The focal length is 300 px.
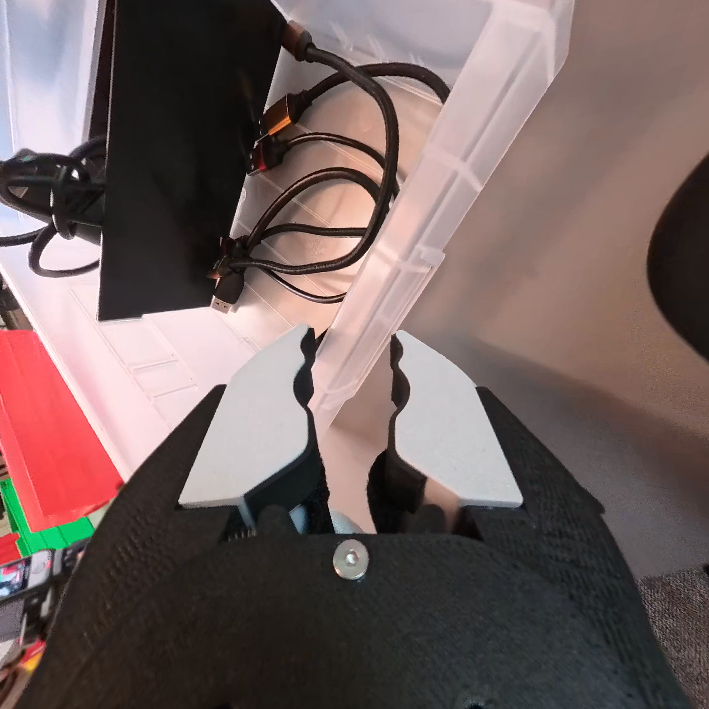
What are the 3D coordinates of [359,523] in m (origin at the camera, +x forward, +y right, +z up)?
(0.202, 0.003, -0.114)

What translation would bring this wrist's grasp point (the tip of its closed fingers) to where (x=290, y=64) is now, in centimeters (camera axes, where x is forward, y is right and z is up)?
(2.2, -3.5, 15.1)

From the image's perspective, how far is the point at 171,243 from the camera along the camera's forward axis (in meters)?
0.17

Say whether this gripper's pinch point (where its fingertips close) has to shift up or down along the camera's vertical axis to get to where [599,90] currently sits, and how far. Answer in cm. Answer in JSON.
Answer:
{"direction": "up", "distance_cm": 8.1}

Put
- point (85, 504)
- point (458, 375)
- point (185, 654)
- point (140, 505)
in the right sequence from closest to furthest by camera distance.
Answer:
1. point (185, 654)
2. point (140, 505)
3. point (458, 375)
4. point (85, 504)

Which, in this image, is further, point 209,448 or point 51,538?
point 51,538

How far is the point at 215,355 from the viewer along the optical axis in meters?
0.21

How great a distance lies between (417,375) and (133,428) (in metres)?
0.16

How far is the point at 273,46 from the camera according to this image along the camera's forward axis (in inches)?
5.98

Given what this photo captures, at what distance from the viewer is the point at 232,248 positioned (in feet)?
0.64

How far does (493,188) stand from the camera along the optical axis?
0.407 ft

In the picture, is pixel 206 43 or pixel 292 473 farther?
pixel 206 43

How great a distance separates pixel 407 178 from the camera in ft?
0.33

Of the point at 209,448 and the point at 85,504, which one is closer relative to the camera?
the point at 209,448

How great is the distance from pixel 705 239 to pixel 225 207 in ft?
0.71

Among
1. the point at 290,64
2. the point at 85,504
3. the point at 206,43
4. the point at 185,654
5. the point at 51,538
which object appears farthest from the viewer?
the point at 51,538

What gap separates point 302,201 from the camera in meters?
0.18

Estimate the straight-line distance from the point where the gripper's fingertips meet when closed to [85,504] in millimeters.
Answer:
505

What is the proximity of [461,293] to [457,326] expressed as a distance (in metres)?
0.02

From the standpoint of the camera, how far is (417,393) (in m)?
0.09

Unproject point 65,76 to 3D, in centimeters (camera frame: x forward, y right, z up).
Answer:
(29.1, -28.3, 27.1)

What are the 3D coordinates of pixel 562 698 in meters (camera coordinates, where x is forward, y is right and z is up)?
(0.037, 0.026, -0.042)

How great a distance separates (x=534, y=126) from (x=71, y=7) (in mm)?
415

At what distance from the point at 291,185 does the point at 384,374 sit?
119mm

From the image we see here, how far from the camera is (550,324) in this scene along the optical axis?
4.80 inches

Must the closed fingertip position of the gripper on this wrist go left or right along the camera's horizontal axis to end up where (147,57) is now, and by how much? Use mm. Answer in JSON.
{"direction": "left", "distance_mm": 83}

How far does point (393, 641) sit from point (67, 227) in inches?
8.23
